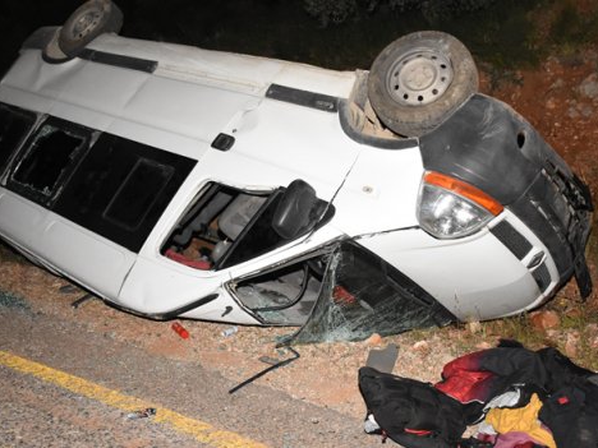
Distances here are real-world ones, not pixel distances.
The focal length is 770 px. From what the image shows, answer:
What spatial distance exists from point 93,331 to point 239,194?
5.04 ft

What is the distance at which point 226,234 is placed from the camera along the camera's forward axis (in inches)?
226

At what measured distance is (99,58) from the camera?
6.36 meters

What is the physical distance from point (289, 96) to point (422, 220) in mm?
1382

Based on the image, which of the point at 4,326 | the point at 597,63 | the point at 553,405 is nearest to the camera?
the point at 553,405

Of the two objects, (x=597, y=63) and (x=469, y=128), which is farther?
(x=597, y=63)

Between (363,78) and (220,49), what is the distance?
250 inches

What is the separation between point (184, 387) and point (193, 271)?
846 mm

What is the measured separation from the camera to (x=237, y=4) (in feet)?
43.8

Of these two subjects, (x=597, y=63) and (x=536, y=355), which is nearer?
(x=536, y=355)

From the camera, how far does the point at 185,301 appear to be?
4.83m

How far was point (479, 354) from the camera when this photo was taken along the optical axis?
4.74m

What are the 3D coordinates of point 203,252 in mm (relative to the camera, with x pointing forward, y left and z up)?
(6676, 817, -242)

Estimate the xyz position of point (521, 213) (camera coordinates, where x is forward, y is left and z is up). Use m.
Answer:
(4.38, -1.29, 0.06)

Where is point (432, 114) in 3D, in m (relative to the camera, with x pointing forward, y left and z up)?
(4.45, -0.78, 0.64)

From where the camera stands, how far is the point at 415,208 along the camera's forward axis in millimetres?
4339

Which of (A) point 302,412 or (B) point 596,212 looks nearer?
(A) point 302,412

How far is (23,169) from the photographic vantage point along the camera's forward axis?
19.7ft

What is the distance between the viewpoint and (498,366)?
458cm

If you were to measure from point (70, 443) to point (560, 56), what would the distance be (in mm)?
6066

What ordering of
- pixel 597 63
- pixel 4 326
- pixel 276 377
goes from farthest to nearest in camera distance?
pixel 597 63
pixel 4 326
pixel 276 377

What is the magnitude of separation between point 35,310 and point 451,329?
3.35m

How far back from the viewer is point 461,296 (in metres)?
4.76
